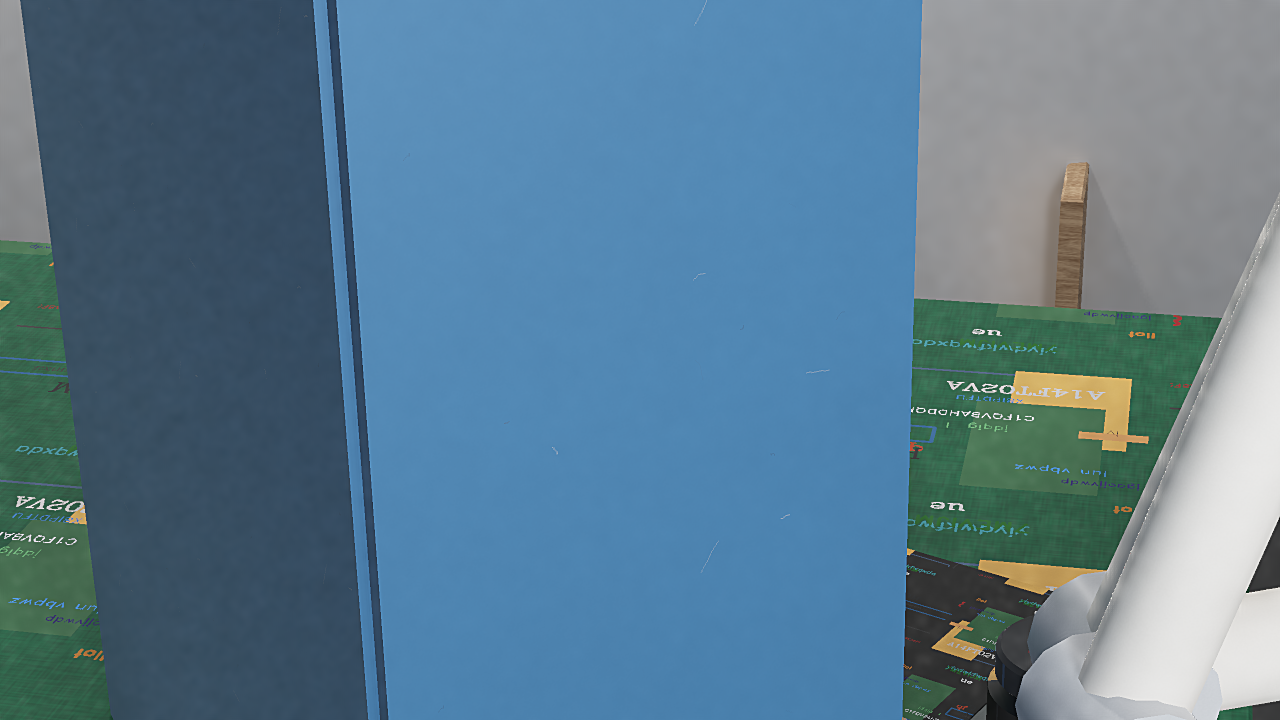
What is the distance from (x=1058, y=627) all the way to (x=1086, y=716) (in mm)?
76

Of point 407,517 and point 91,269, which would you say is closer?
point 407,517

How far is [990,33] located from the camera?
11.410 ft

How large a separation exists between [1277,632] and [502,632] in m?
0.359

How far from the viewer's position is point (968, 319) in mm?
1567

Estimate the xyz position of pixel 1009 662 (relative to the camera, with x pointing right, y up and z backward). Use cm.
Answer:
(15.3, -12.5, -98.6)

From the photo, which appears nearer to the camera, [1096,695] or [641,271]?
[641,271]

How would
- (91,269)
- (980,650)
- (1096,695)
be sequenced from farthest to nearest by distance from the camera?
(980,650) > (91,269) > (1096,695)

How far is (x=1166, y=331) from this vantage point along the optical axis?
1.542m

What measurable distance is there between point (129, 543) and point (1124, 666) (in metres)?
0.416

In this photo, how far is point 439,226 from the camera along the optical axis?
0.626 m

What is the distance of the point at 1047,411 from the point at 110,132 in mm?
722

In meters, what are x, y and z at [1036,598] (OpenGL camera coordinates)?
(0.197, -0.118, -1.183)

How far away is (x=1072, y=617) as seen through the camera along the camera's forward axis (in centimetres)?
92.2

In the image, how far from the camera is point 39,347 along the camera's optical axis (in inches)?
61.24

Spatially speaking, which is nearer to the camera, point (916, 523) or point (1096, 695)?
point (1096, 695)

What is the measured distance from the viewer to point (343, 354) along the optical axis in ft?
2.091

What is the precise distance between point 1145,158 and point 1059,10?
279 millimetres

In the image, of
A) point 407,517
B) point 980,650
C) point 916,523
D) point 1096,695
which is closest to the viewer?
point 407,517

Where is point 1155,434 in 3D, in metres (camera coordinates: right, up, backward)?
(0.303, -0.044, -1.402)

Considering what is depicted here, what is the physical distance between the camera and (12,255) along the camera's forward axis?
171.1 centimetres

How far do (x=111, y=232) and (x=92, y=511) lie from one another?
211mm

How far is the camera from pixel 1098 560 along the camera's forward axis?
1262mm
